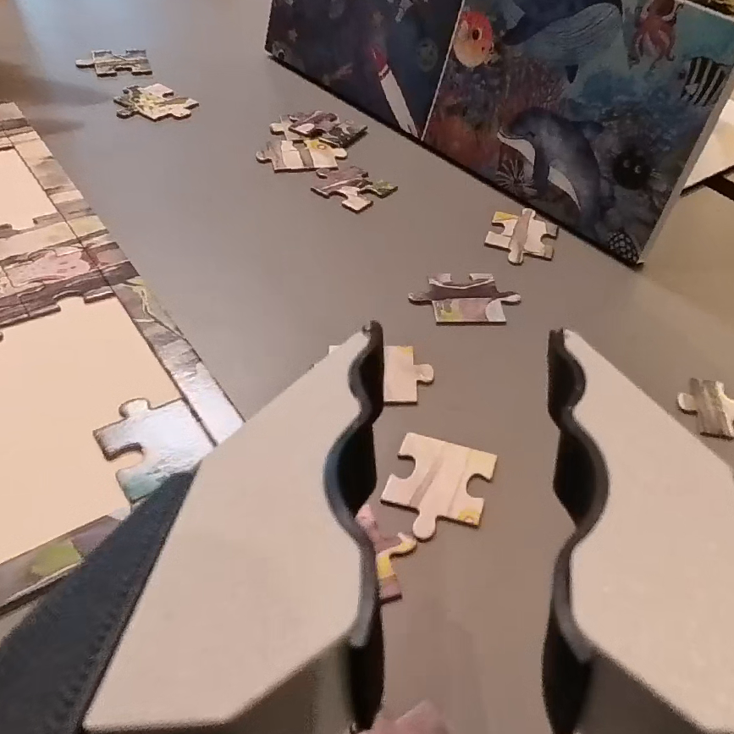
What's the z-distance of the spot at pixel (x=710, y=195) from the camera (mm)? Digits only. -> 380
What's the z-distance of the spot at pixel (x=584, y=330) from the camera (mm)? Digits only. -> 292
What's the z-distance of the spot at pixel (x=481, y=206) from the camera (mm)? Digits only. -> 361
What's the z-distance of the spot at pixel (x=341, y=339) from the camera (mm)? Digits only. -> 286
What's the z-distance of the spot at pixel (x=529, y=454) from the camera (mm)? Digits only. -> 242
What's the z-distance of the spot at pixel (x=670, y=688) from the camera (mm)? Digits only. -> 61
